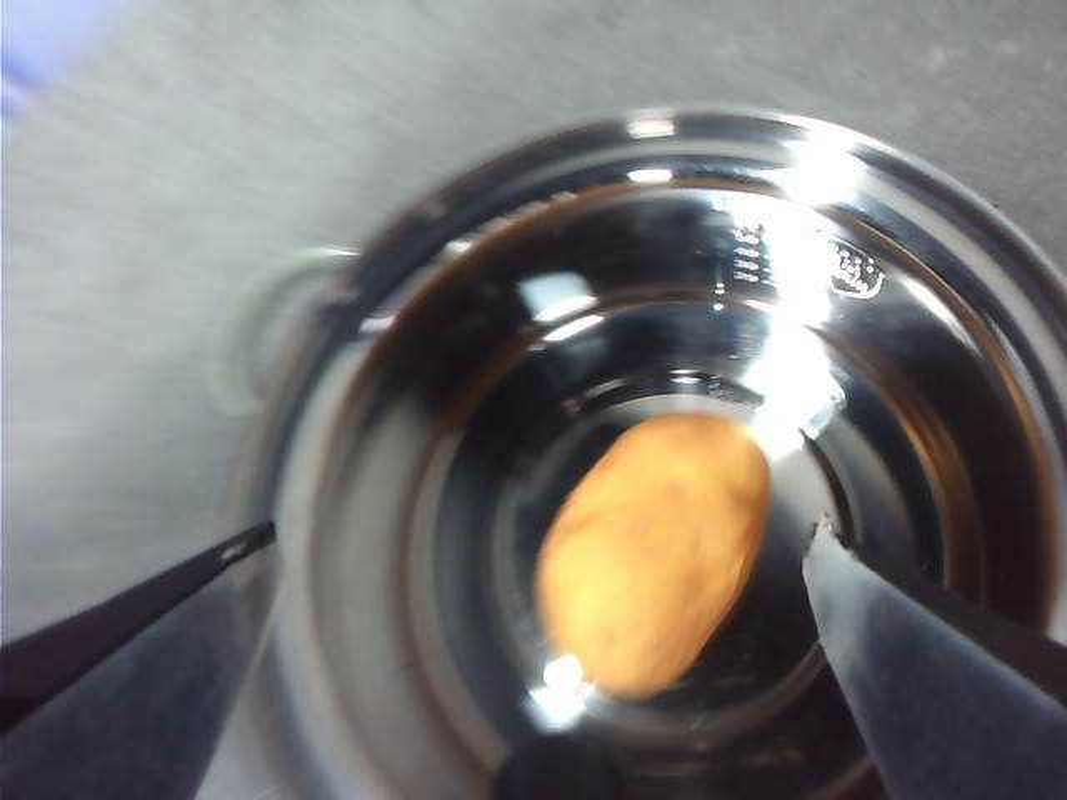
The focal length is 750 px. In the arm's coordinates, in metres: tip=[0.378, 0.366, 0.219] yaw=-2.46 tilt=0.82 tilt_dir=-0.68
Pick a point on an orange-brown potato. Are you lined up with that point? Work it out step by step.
Orange-brown potato: pixel (654, 552)
Spot straight below the gripper: (612, 620)
Offset right in the image ≈ 0.014 m
Offset up in the image ≈ 0.017 m
Image right, in the arm's axes = (cos(yaw), sin(yaw)) = (cos(-2.46), sin(-2.46)) = (-0.777, -0.630)
Image up, in the arm's axes = (-sin(yaw), cos(yaw)) = (0.630, -0.777)
Move = offset right * image right + offset up * image up = 0.014 * (-0.777, -0.630) + 0.017 * (0.630, -0.777) = (0.000, -0.022) m
Target = tip + move = (0.378, 0.366) + (0.000, -0.022) = (0.378, 0.344) m
Distance to move = sqrt(0.000^2 + (-0.022)^2) = 0.022 m
Lined up (within 0.02 m)? 0.022 >= 0.02, so no
